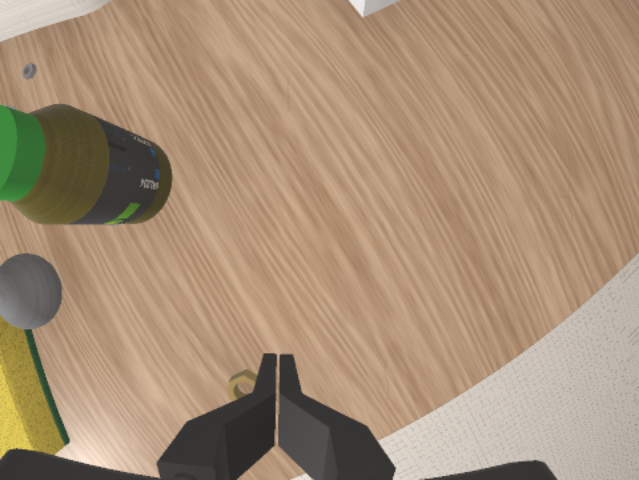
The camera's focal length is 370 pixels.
Looking at this photo, is the ball at [27, 291] or the bottle at [65, 167] farther from where the picture was taken?
Answer: The ball
Based on this photo, what's the distance between pixel [107, 407] and the nut at [237, 378]?
Answer: 0.094m
Distance of the nut at [237, 378] from the lens?
Answer: 0.172m
Please tell me the depth of pixel [364, 56] as seen from the camera.
Answer: 0.172m
